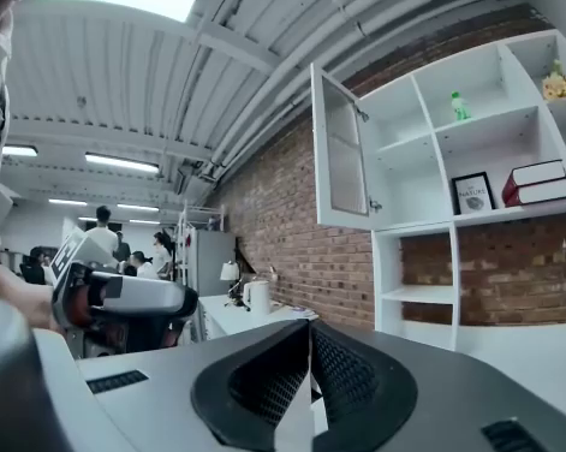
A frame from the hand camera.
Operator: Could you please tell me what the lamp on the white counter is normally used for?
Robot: It is normally used to give light to the area around it.
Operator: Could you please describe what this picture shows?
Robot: A gripper is in the foreground of a room with a brick wall, white shelving holding a few items, a white counter with a lamp, and several people in the background.
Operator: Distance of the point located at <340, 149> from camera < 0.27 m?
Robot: no
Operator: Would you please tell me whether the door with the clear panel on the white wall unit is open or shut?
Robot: It is open.
